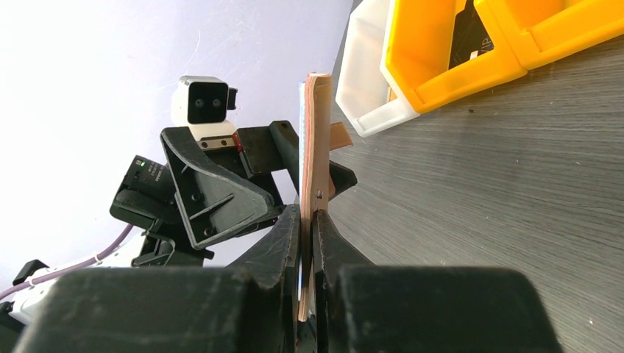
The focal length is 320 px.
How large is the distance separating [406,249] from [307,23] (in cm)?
60.8

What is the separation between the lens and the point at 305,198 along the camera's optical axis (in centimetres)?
12.3

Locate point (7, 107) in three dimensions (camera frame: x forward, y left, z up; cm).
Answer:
(60.7, 58.9, 13.6)

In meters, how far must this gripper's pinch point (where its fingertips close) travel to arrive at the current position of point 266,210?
0.062

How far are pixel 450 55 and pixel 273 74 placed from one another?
0.482m

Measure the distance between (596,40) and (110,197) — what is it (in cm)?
80.4

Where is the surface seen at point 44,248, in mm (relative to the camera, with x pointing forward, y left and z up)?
(672, 575, -152)

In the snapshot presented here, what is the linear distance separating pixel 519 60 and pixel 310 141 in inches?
8.24

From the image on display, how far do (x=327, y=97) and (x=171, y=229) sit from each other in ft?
0.993

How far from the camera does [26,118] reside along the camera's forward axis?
61.9cm

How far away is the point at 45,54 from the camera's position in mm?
609

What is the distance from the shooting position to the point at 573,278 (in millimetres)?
205

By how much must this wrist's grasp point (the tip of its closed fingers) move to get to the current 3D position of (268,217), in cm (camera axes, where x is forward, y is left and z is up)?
(7.8, 3.0, -1.2)

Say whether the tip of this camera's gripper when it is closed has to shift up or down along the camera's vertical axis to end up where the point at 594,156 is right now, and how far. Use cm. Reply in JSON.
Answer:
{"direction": "up", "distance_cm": 3.1}

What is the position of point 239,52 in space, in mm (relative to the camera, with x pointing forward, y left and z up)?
(718, 168, 283)

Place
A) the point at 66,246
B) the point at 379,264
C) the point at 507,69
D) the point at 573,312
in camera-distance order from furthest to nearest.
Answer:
the point at 66,246, the point at 379,264, the point at 507,69, the point at 573,312

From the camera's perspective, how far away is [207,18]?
685 mm

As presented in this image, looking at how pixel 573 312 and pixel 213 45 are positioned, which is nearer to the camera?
pixel 573 312

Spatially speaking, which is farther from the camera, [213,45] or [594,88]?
[213,45]

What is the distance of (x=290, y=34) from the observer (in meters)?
0.745

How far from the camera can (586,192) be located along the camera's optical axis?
21.0 centimetres

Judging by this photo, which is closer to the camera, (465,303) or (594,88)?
(465,303)

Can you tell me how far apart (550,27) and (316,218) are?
214mm

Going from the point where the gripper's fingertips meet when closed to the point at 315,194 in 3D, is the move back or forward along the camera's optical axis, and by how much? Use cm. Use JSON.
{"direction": "back", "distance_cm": 2.5}

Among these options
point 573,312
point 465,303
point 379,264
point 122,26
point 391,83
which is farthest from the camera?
point 122,26

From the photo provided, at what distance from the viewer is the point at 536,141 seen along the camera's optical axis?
248 millimetres

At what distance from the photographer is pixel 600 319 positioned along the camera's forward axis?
0.188 m
